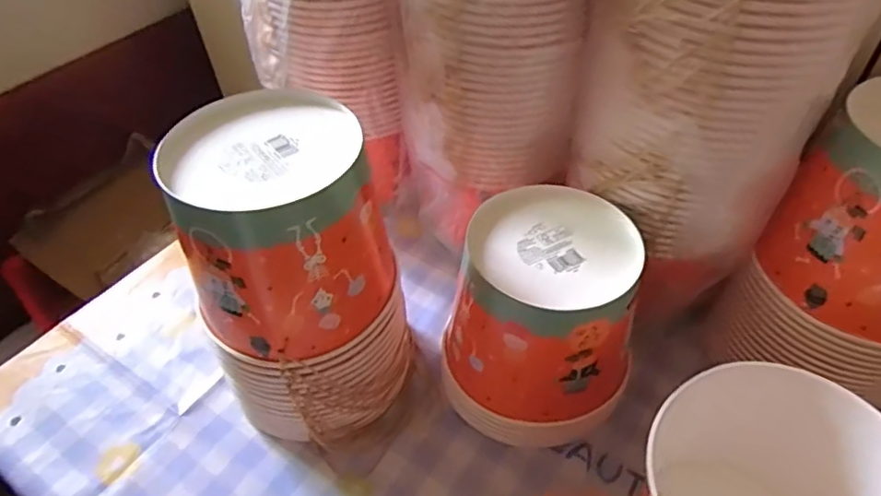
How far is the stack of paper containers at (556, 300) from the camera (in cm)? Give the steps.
Opposite edges: (543, 185), (543, 447)
Real span: about 22.0 cm
Apparent span = 447 - 185 = 262 px
Focal length: about 570 px
Depth = focal length * real span / apparent span = 570 * 22.0 / 262 = 47.9 cm
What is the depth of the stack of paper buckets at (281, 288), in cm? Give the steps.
Opposite edges: (236, 94), (351, 433)
Real span: about 28.4 cm
Apparent span = sqrt((351 - 236)^2 + (433 - 94)^2) = 358 px
Depth = focal length * real span / apparent span = 570 * 28.4 / 358 = 45.2 cm
